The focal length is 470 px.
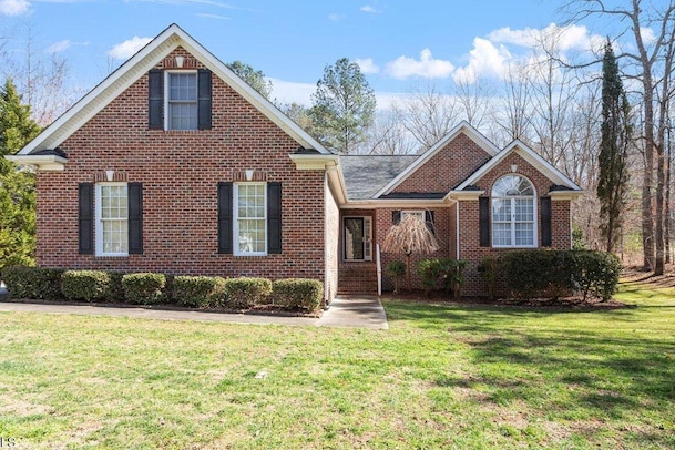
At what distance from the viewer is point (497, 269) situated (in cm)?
1511

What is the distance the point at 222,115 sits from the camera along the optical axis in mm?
12470

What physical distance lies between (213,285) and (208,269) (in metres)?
1.38

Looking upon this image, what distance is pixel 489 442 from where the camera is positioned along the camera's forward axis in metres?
4.06

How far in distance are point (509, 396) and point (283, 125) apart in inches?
358

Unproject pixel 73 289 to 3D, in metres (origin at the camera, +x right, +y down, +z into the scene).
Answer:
(-6.38, 1.57, 11.36)

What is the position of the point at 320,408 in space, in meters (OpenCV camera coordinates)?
(-0.17, 1.84, 4.73)

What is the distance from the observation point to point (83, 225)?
486 inches

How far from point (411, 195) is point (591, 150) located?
67.7ft

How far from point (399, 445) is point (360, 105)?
37.9 m

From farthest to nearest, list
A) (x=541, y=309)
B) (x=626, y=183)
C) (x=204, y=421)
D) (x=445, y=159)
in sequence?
(x=626, y=183)
(x=445, y=159)
(x=541, y=309)
(x=204, y=421)

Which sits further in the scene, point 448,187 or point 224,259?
point 448,187

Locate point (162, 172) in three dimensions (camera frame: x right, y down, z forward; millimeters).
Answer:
(-4636, -1393, 12451)

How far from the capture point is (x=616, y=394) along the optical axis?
5.46m

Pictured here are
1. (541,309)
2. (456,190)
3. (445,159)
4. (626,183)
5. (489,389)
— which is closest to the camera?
(489,389)

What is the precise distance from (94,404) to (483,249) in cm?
1393

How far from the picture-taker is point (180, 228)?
12.4 meters

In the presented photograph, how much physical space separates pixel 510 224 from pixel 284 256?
846cm

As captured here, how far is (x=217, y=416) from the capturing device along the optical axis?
4.46 m

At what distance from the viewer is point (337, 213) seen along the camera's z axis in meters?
18.4

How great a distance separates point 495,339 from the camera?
8564 mm

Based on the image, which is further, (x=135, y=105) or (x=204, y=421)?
(x=135, y=105)
